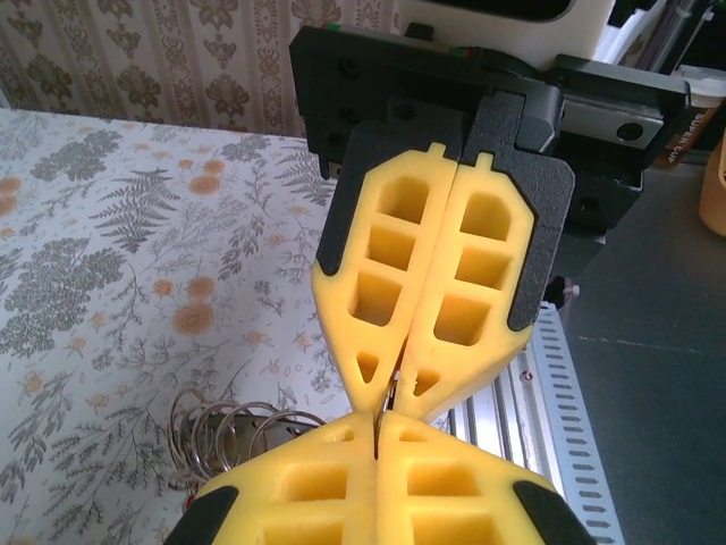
Input: The point at (533, 512) further away than the point at (618, 159)? Reply YES or NO.
Output: NO.
Input: The point at (708, 77) further away than the point at (480, 49)? Reply YES or NO.
Output: YES.
Input: The point at (504, 497) further away than the point at (123, 91)? Reply YES or NO.
Output: NO.
Input: what depth is the point at (335, 466) at
Report lengths in cm.
Output: 7.0
Input: Could you tell me how far apart the point at (618, 159) and the point at (708, 77) really are (cm)?
Output: 68.9
